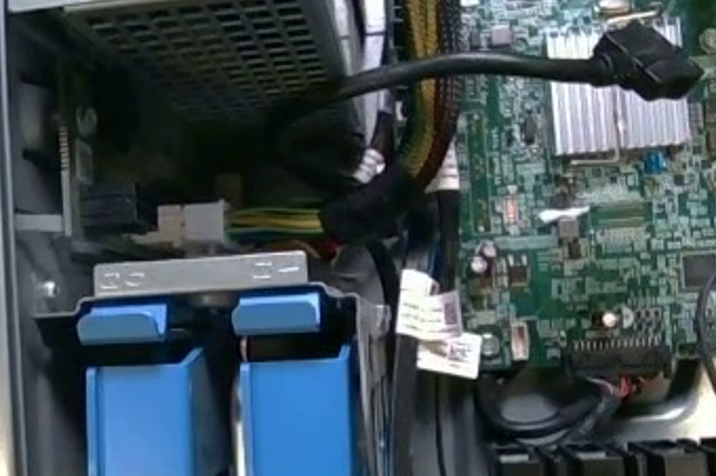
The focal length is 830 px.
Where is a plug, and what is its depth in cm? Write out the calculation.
Location: (653, 68)
Edge pixels: (604, 34), (687, 96)
Size in pixels = √((687 - 604)² + (96 - 34)²) = 104 px
True size ≈ 2.7 cm
Distance from the camera = focal length · true size / size in pixels = 830 · 2.7 / 104 = 21.5 cm
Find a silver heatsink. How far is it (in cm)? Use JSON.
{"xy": [597, 121], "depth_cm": 27.9}
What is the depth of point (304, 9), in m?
0.170
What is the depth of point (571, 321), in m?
0.287
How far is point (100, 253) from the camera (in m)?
0.196
